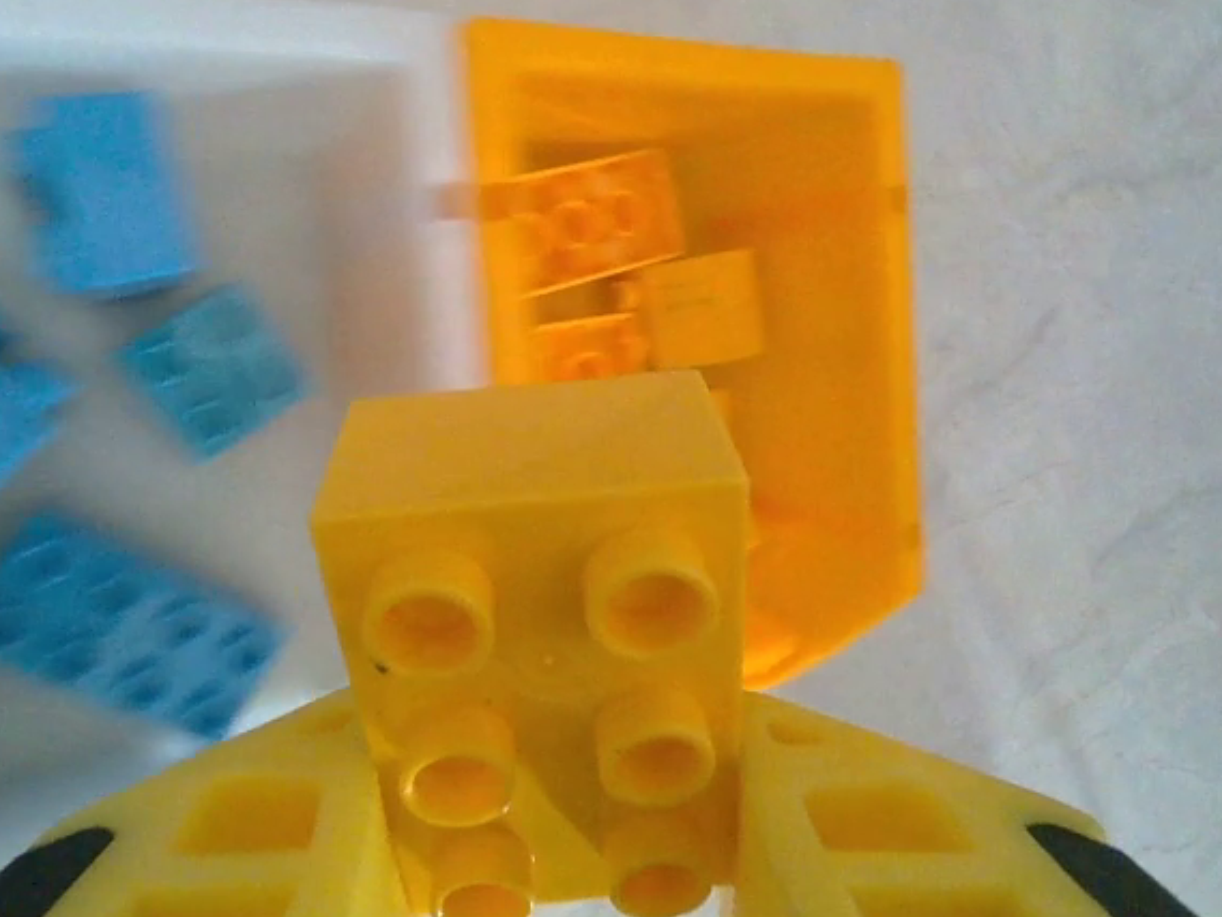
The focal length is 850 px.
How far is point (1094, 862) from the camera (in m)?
0.058
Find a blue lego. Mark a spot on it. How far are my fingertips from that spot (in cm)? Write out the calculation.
Where the fingertips would meet: at (568, 736), depth ≈ 9.3 cm
Blue lego: at (74, 608), depth ≈ 18.3 cm
Forward = object depth − fingertip depth = 18.3 − 9.3 = 9.0 cm
Right of the fingertips ≈ -10.7 cm
Down from the fingertips ≈ 0.7 cm
Distance = √(forward² + right² + down²) = √(9.0² + (-10.7)² + 0.7²) = 14.0 cm
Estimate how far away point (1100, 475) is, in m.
0.394
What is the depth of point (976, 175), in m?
0.339
